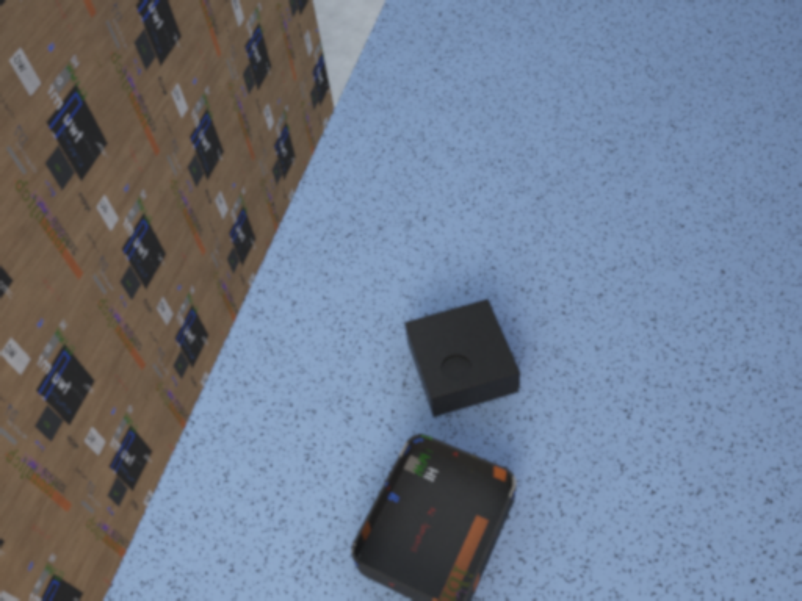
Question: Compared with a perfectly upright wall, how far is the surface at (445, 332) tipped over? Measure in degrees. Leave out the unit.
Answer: 90

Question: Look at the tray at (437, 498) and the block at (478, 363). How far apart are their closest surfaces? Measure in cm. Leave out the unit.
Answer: 2.6

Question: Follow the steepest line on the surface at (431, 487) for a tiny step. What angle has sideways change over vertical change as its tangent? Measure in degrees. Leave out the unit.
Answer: 90

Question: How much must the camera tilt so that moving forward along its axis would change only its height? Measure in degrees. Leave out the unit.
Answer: 36

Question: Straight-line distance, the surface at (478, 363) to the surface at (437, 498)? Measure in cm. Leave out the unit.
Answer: 10.5

